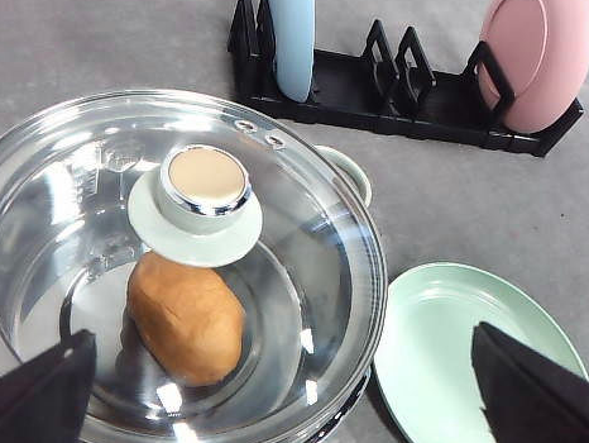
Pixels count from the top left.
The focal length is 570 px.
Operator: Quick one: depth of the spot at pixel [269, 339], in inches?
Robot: Roughly 16.8 in.
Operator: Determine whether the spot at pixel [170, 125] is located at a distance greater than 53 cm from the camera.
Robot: No.
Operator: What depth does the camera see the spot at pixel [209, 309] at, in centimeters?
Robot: Roughly 35.1 cm.
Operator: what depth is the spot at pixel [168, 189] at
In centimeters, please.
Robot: Roughly 27.9 cm.
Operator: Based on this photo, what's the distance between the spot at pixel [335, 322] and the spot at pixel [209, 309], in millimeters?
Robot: Roughly 84 mm.
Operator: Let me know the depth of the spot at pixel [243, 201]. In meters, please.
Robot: Roughly 0.290 m.
